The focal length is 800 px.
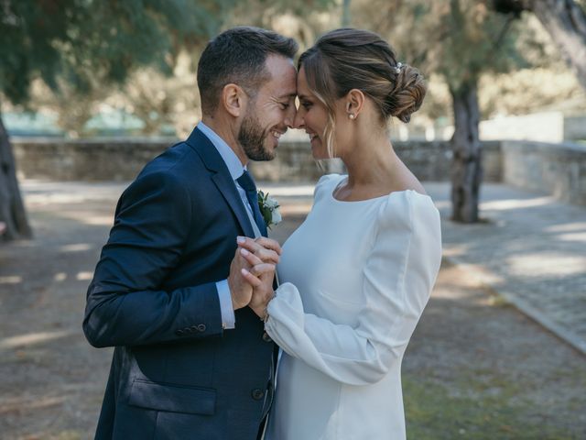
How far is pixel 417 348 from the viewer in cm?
718

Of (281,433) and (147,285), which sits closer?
(147,285)

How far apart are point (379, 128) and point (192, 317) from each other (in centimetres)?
84

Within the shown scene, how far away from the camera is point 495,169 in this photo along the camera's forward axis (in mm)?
24516

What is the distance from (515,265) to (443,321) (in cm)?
324

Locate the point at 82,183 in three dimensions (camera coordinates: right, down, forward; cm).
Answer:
(-662, -114, 2514)

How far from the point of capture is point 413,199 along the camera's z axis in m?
2.26

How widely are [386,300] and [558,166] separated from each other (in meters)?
18.1

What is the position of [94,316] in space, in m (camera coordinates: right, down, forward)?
(-0.53, 0.26, 2.13)

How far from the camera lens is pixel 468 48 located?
9.98 metres

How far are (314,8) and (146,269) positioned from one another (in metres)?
16.3

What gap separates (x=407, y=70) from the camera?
246cm

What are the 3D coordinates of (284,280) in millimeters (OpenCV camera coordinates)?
(-28, 195, 2594)

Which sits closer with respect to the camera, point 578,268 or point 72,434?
point 72,434

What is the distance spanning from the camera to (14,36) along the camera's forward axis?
10.5 metres

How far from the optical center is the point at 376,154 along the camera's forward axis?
2.46 m

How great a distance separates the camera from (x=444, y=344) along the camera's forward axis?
24.0ft

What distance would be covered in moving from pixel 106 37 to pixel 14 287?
11.1ft

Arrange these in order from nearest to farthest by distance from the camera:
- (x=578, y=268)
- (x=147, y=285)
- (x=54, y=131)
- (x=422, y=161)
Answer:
(x=147, y=285), (x=578, y=268), (x=422, y=161), (x=54, y=131)

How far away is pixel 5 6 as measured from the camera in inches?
396

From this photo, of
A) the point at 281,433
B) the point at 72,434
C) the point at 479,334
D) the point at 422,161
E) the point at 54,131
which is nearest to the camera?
the point at 281,433

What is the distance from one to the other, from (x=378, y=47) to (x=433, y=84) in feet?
94.5

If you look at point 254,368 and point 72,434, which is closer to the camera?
point 254,368
